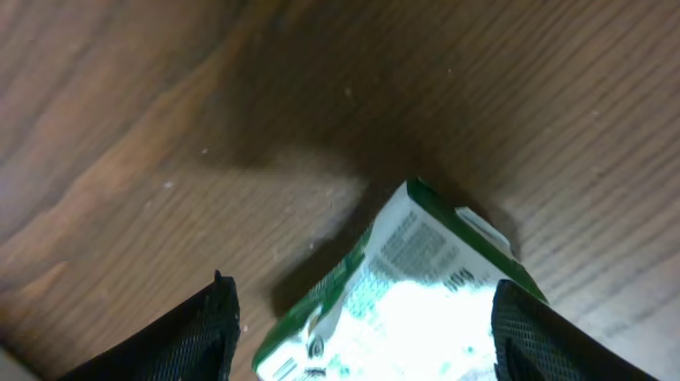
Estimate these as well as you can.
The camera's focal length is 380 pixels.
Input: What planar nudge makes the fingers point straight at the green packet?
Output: 0.3 inches right and 0.7 inches down to line up with the green packet.
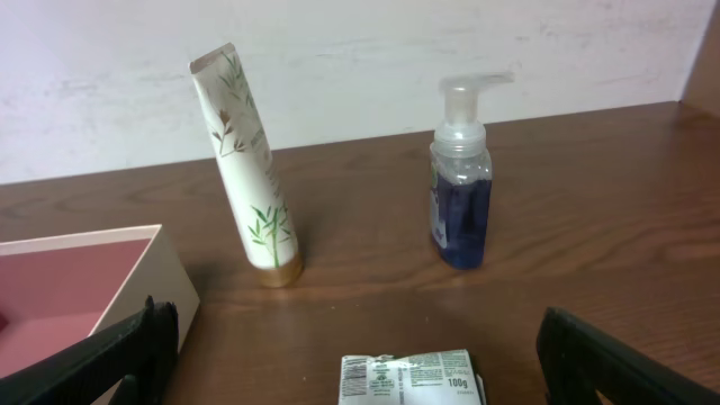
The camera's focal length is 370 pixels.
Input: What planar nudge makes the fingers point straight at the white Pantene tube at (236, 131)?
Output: 3.5 inches left and 0.3 inches up to line up with the white Pantene tube.
